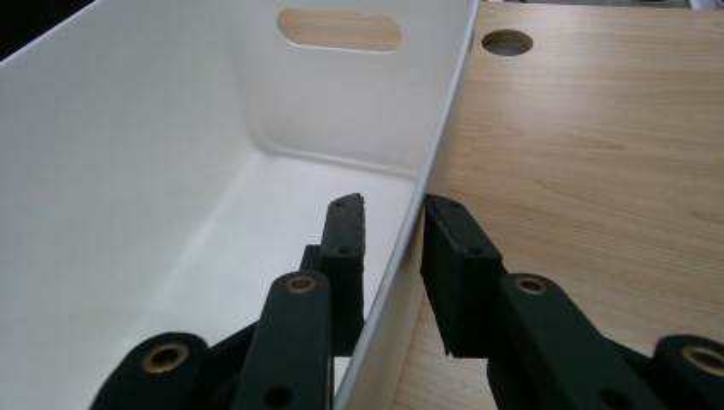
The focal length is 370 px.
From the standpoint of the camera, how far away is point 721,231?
0.756ft

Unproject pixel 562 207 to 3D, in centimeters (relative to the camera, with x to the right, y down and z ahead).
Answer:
(13.9, 0.1, 25.3)

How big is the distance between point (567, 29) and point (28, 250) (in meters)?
0.469

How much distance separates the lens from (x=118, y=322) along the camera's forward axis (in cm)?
21.4

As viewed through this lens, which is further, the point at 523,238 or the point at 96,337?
the point at 523,238

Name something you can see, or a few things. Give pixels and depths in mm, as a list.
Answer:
- bin (154, 171): 228 mm

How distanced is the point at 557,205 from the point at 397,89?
13.6 centimetres

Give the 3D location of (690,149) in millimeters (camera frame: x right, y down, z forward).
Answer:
(243, -41, 271)

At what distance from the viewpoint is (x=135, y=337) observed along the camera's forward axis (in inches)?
8.53

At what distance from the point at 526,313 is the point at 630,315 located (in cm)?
19.4

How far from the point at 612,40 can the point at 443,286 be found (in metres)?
0.401

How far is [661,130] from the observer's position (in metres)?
0.285

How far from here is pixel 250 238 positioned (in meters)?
0.257

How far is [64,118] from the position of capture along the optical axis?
17.6cm

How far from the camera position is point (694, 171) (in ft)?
0.849

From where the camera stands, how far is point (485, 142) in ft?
0.977

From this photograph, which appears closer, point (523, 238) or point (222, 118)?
point (523, 238)

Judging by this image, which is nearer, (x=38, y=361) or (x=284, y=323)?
(x=284, y=323)
